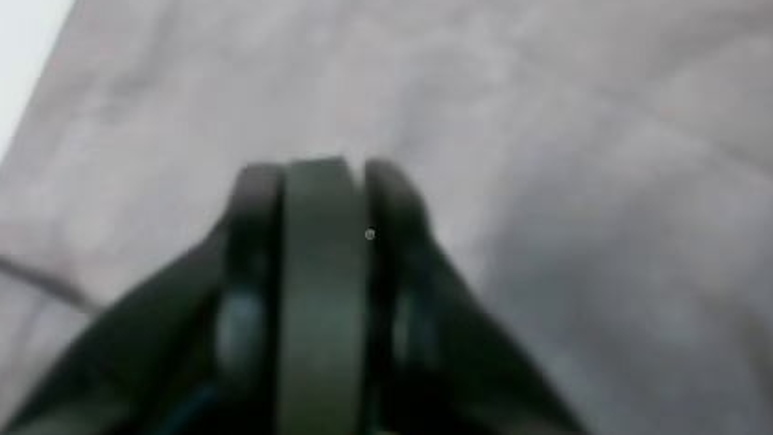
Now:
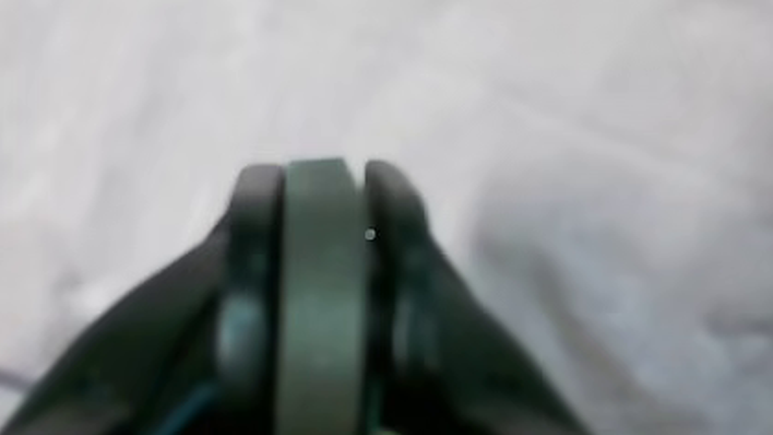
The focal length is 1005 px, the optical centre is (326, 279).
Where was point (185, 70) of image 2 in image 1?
[438, 115]
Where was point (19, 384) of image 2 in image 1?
hidden
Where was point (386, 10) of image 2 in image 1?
[624, 69]
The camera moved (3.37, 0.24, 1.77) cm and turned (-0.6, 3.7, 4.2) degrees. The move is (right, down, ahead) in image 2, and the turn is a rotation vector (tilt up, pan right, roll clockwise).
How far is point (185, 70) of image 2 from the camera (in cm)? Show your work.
Same point in image 1: (438, 115)
Lens distortion: small
Corrected for the turn = (438, 115) rotated by (0.6, -3.7, -4.2) degrees = (360, 100)
Parallax in x = 360 - 185 = 175 px
Pixels from centre = 360 - 326 = 34 px
Depth = (focal length * move right - pixels from centre * move ahead) / parallax = (1005 * 3.37 - 34 * 1.77) / 175 = (3386.85 - 60.18) / 175 = 3326.67 / 175 = 19.0 cm
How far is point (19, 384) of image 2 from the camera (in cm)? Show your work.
Same point in image 1: hidden, so can't triangulate
Estimated depth: about 18.8 cm
